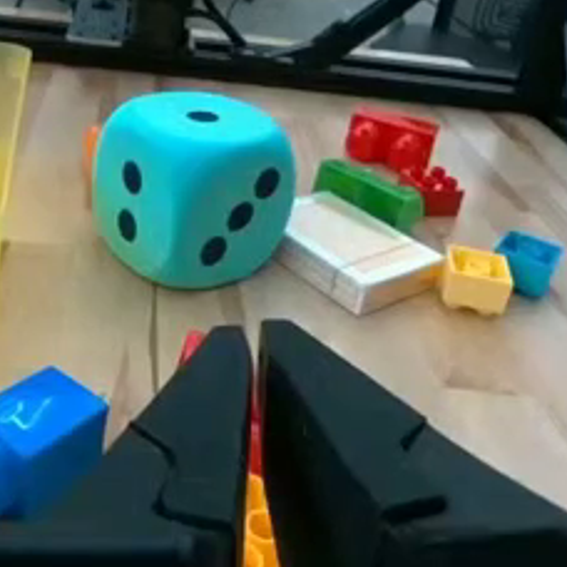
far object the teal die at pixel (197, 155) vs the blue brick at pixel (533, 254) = blue brick
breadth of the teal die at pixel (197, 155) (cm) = 10.5
